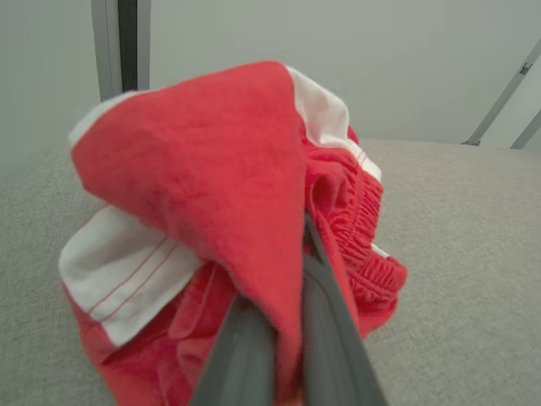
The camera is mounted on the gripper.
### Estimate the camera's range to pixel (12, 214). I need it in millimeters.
189 mm.

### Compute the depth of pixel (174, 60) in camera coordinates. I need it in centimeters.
48.9 cm.

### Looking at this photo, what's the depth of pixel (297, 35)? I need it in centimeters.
53.1 cm.

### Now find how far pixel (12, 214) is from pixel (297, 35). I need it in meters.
0.512 m.

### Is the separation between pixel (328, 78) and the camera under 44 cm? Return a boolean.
False

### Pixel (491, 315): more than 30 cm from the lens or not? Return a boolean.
False

